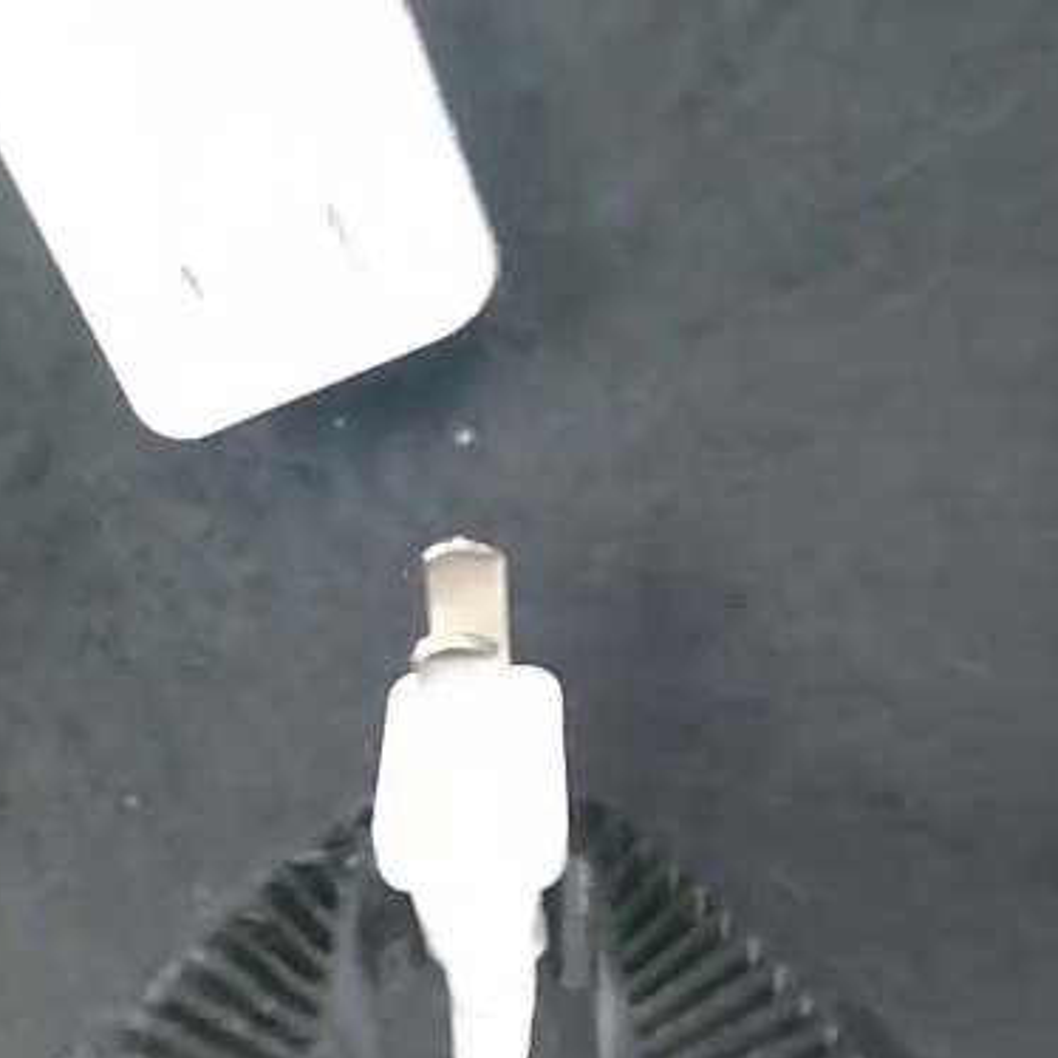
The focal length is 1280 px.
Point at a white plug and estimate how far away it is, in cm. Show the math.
Location: (471, 790)
Edge pixels: (374, 813), (567, 813)
Size in pixels = 567 - 374 = 193 px
Physical size ~ 1.6 cm
Depth = focal length * physical size / size in pixels = 1280 * 1.6 / 193 = 10.6 cm
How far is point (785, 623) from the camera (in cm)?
13.1
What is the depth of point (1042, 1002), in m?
0.15
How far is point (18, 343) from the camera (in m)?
0.12
